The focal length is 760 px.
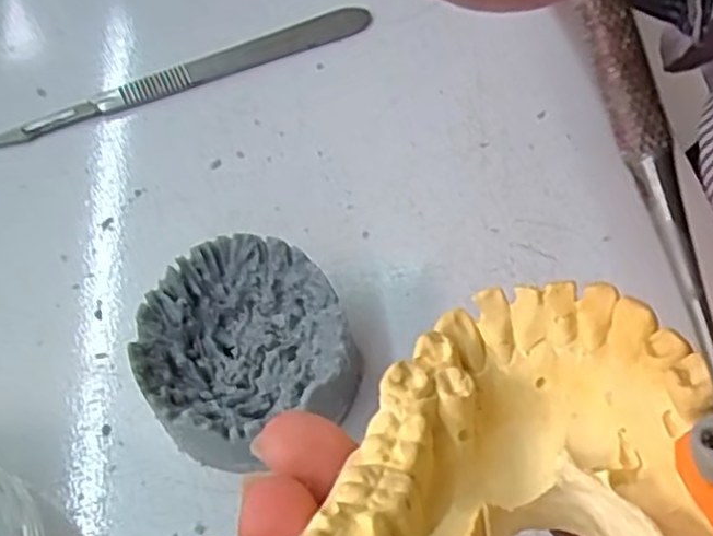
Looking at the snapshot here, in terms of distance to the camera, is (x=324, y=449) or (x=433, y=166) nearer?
(x=324, y=449)

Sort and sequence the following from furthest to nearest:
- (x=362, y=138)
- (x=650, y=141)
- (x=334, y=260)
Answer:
(x=362, y=138) → (x=334, y=260) → (x=650, y=141)

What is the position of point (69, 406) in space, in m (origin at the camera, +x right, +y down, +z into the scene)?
(-0.075, 0.036, 0.197)

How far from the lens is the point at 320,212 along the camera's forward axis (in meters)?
0.23

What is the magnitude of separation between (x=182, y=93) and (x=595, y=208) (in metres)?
0.14

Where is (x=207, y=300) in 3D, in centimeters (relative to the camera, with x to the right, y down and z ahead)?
(-3.8, 0.8, 19.2)

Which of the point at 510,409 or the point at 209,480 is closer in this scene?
the point at 510,409

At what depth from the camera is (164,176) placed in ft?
0.78

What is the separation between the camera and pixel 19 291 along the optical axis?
0.22m

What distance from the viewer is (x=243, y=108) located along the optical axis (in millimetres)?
251

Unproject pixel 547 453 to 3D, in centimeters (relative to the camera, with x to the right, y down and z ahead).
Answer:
(2.7, 2.6, 10.9)

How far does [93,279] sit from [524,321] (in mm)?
146

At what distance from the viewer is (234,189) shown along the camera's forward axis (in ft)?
0.77

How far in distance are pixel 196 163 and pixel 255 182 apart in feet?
0.07

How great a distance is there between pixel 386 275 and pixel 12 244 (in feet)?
0.37

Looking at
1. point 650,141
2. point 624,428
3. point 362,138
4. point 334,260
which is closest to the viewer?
point 650,141

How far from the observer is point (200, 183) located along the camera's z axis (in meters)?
0.24

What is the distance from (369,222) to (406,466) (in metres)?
0.14

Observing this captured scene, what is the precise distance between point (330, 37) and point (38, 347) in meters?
0.14

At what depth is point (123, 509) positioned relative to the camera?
0.18m

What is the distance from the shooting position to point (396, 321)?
0.21 metres

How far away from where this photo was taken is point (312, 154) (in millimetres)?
240

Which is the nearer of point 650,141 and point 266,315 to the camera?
point 650,141
